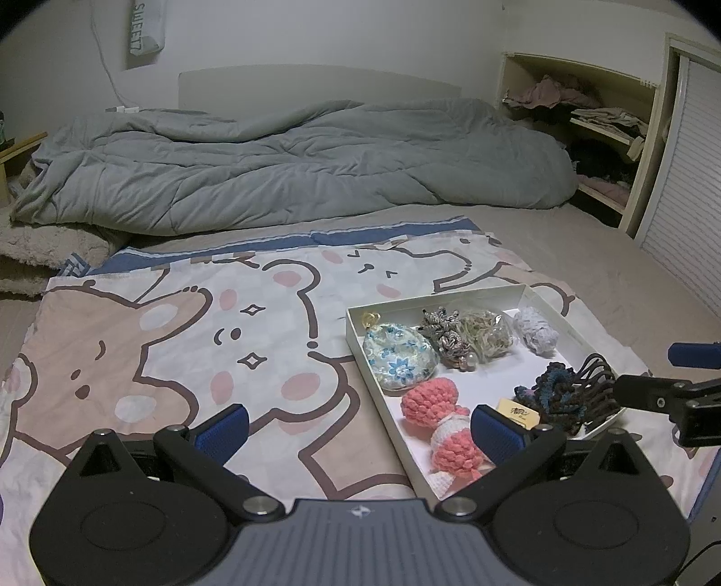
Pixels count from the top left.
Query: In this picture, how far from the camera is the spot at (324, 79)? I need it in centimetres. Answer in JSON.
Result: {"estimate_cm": 100.1}
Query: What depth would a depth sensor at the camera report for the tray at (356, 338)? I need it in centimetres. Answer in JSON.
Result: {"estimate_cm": 39.2}
